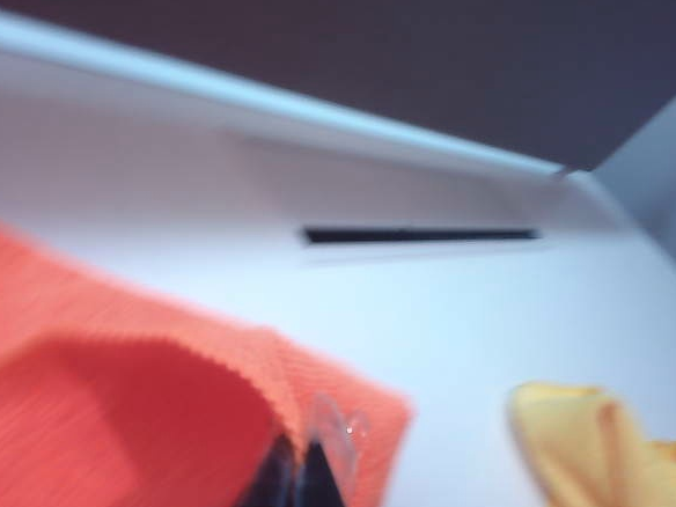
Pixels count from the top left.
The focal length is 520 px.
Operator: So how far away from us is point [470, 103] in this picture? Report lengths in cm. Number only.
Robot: 53.4
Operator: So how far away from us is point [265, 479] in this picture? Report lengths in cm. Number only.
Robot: 8.4
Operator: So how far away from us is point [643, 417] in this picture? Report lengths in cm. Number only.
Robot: 43.1
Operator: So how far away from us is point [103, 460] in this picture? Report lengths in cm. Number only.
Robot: 15.0
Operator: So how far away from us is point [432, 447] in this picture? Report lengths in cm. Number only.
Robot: 26.2
